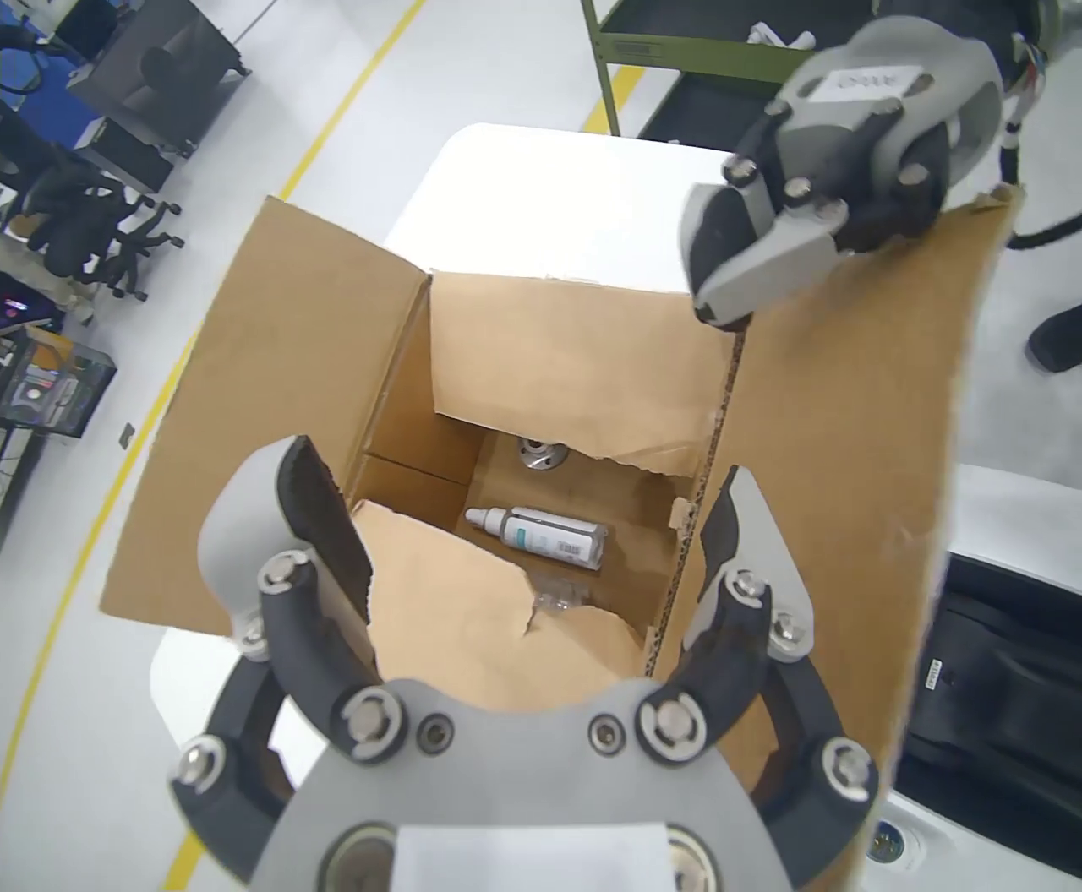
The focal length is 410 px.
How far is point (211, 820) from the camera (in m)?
0.056
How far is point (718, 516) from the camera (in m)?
0.107
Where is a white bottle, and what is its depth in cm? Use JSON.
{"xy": [541, 533], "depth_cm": 36.9}
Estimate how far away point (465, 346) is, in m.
0.327
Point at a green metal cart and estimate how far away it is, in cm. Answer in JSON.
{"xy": [674, 42], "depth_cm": 68.1}
